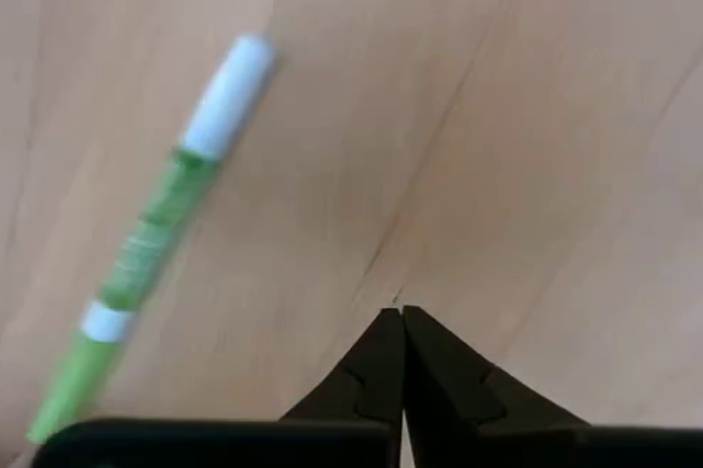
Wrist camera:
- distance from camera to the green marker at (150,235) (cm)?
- 12.1 centimetres
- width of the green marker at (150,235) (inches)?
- 0.5 inches
